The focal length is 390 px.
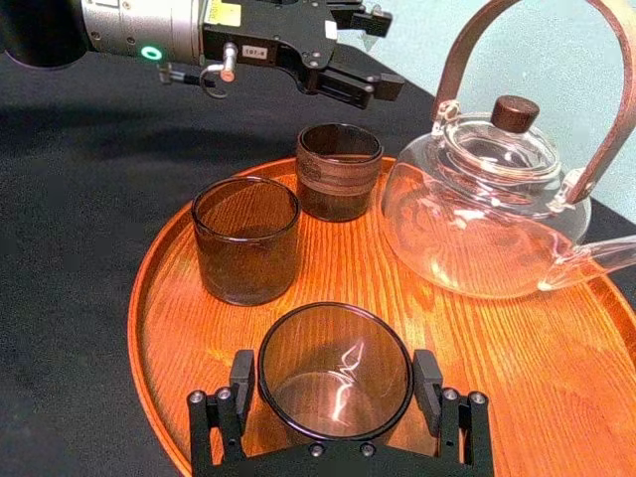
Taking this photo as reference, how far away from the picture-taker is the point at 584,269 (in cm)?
23.8

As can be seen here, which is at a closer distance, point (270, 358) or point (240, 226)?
point (270, 358)

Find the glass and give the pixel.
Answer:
(336, 372)

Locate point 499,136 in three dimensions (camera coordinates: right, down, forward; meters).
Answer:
(0.119, -0.072, 0.259)

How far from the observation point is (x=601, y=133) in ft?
1.308

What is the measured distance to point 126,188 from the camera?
1.160ft

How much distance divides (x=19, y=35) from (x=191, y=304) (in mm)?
216

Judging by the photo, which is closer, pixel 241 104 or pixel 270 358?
pixel 270 358

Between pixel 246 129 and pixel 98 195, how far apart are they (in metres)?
0.188

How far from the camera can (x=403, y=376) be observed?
17.3 cm

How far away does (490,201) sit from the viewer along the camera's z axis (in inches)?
9.66

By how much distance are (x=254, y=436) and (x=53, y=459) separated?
96mm

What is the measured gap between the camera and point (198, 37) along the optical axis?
0.276 meters

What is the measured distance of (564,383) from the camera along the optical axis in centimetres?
23.4

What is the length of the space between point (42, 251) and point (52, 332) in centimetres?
8.1

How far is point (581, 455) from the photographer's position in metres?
0.202

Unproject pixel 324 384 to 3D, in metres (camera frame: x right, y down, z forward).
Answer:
(0.002, 0.071, 0.199)
